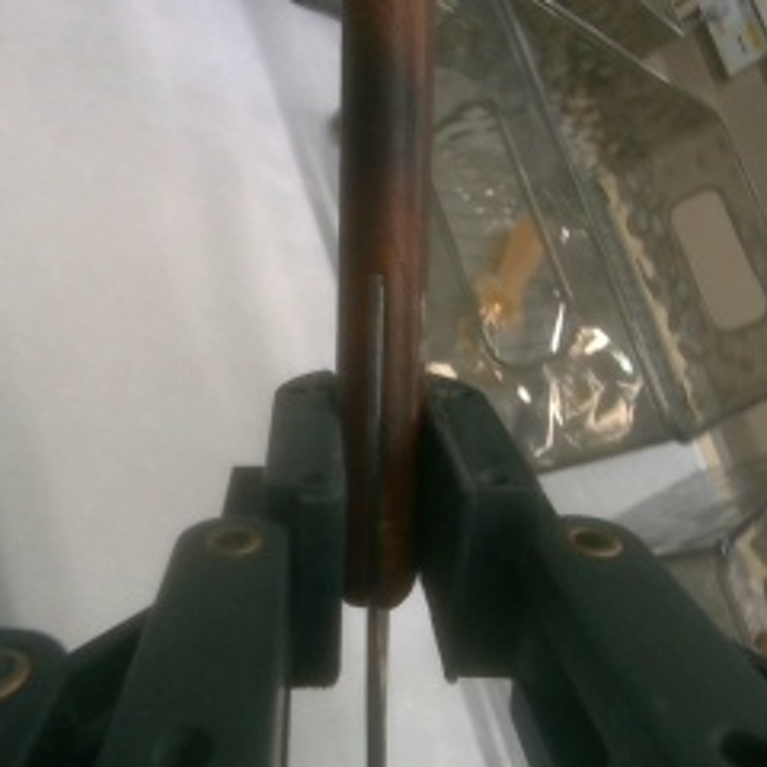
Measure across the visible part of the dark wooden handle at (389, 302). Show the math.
Actual span ≈ 1.0 cm
Endpoints: (339, 302), (419, 303)
Span in pixels = √((419 - 339)² + (303 - 302)²) = 80 px
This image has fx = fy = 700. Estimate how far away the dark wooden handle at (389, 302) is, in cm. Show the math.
Depth = focal length × actual span / span in pixels = 700 × 1.0 / 80 = 8.8 cm
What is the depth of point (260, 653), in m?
0.054
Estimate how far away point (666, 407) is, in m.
0.188
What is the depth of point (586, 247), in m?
0.197
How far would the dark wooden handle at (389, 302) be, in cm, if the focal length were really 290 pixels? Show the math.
Depth = focal length × actual span / span in pixels = 290 × 1.0 / 80 = 3.6 cm
